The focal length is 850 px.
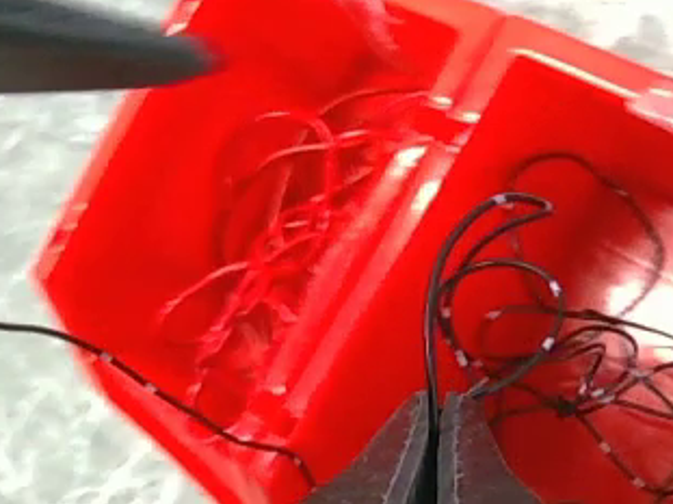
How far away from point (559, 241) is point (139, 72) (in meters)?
0.152

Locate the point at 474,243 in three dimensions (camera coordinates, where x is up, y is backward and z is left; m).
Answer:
(0.002, -0.231, -0.038)

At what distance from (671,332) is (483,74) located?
0.322 feet

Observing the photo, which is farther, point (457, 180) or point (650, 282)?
point (650, 282)

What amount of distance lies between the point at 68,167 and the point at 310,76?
17.4 cm

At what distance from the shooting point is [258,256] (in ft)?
1.025

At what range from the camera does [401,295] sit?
0.737 ft

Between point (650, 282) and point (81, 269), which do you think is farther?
point (81, 269)

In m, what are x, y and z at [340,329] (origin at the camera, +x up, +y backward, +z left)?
(-0.021, -0.225, -0.002)

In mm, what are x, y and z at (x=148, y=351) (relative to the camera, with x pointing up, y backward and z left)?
(-38, -330, 69)

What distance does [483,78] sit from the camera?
0.721ft

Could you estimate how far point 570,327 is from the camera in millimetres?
263

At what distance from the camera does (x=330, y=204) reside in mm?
304

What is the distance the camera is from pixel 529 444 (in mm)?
264

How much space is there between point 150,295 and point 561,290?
15.0 cm

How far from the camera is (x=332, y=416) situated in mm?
227

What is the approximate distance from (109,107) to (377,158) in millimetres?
183

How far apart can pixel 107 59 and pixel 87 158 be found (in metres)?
0.311

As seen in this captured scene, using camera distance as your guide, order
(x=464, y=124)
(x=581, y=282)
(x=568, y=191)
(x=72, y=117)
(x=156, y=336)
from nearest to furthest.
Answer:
(x=464, y=124) → (x=568, y=191) → (x=581, y=282) → (x=156, y=336) → (x=72, y=117)

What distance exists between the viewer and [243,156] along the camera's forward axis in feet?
1.049

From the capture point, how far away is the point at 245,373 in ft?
1.069

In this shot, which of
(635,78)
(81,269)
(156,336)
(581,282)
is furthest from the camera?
(156,336)

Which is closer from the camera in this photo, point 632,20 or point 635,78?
point 635,78
